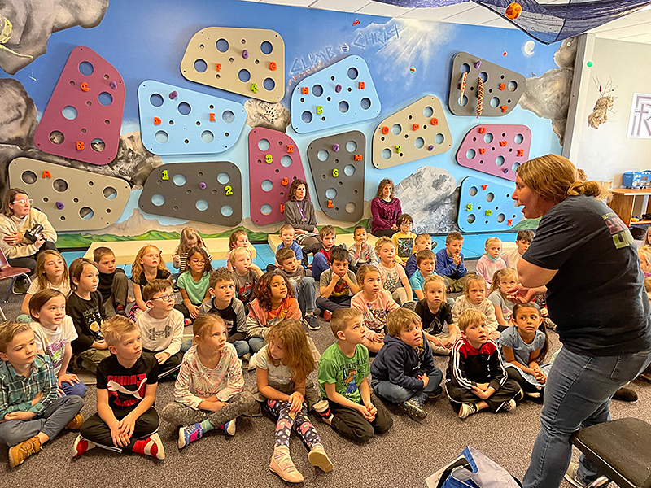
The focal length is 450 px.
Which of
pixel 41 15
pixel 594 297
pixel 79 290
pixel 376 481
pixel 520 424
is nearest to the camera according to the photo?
pixel 594 297

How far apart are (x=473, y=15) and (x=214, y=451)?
557 centimetres

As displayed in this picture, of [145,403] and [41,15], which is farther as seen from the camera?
[41,15]

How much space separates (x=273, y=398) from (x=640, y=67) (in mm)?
7629

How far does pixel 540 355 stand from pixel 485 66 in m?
4.61

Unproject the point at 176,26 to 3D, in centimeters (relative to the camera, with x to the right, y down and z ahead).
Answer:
(-165, -242, 502)

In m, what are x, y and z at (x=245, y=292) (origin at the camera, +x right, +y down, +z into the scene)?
(-0.62, 0.37, 3.50)

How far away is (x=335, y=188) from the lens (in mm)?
5953

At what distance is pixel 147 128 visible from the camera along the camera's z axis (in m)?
5.16

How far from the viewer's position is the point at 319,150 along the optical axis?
19.0ft

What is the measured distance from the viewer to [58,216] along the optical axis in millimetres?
5066

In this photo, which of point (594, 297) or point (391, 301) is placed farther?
point (391, 301)

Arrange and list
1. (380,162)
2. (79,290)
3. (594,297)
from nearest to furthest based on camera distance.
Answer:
(594,297) < (79,290) < (380,162)

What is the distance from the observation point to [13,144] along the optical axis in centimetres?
480

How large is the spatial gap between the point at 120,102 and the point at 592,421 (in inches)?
204

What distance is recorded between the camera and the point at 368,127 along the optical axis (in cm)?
592

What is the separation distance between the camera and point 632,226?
6922mm

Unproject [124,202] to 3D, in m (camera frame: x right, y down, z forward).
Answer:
(-2.34, -0.48, 5.27)

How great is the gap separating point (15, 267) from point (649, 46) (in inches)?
343

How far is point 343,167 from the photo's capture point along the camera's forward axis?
5.92 m

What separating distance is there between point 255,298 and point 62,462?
4.71 ft

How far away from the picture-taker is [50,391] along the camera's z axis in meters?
2.26

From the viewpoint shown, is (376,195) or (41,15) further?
(376,195)
